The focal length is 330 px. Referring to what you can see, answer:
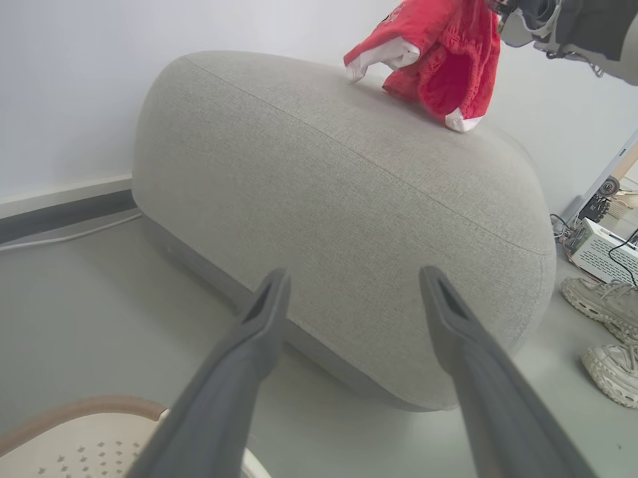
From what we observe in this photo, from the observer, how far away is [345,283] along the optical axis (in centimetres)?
32.4

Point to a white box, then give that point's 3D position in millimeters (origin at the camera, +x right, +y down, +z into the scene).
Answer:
[609, 255], at (1156, 61, 1138)

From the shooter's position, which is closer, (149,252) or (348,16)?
(149,252)

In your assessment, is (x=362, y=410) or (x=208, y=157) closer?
(x=208, y=157)

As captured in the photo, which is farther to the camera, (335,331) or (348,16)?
(348,16)

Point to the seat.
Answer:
(333, 186)

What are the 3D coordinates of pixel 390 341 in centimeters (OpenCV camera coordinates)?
(7.1, 10.2, 31.6)

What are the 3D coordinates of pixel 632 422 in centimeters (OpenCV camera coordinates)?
(69.1, 40.9, 59.6)

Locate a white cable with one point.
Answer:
[35, 243]

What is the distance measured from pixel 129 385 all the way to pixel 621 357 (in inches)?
38.20

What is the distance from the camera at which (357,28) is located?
948 mm

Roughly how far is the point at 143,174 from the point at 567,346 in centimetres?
99.3

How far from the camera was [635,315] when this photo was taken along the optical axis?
0.808 metres

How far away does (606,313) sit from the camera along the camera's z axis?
887mm

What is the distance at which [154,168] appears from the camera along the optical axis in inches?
16.20

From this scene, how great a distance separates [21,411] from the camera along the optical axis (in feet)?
1.242

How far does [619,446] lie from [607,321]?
19.53 inches

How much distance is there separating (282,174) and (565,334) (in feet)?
3.001

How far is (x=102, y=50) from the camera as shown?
50.1cm

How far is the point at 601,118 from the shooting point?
111.7 cm
